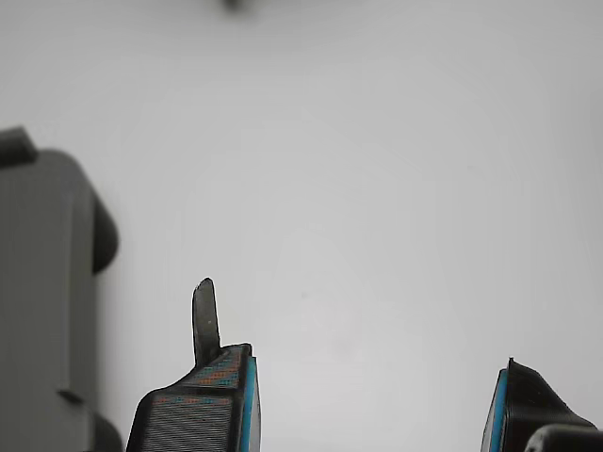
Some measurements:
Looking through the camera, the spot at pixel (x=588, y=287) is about 32.4 cm away.
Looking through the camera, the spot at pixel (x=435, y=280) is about 33.0 cm away.
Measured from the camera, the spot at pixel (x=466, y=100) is 37.9 cm away.
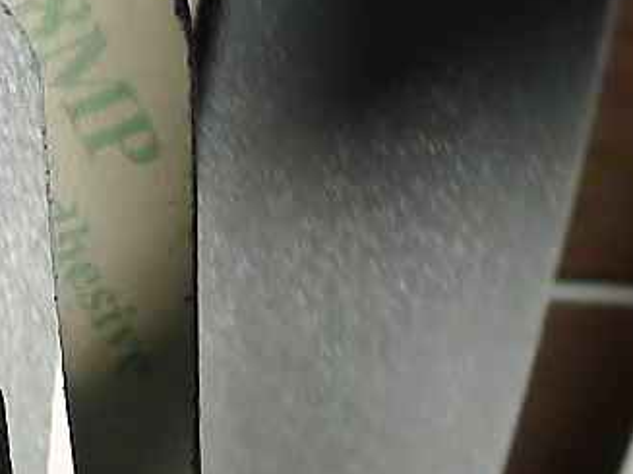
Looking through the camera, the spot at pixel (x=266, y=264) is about 16.7 cm away.
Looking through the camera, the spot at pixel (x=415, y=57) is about 15.3 cm away.
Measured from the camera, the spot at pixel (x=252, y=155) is 15.8 cm away.
